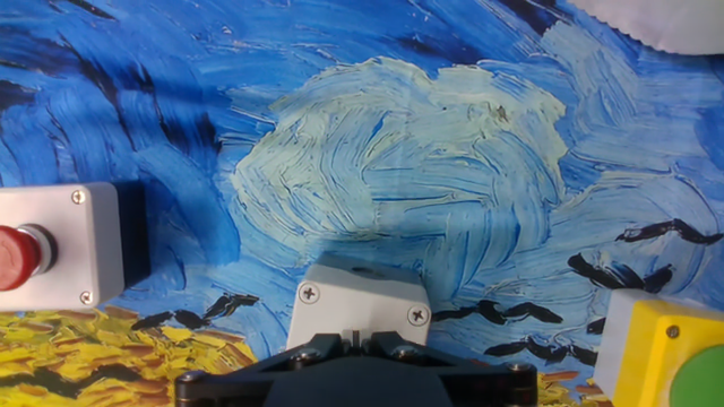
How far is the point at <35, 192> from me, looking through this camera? 28.9 centimeters
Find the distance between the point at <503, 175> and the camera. 34.7 centimeters
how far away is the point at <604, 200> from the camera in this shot 34.6 centimeters
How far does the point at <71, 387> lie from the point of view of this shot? 36.8 centimeters
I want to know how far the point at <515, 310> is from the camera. 35.5 centimeters
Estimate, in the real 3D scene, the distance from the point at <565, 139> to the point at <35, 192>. 32.7 centimeters
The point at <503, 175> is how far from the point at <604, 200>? 6.9 centimeters
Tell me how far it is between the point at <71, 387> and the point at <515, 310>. 32.0 centimeters
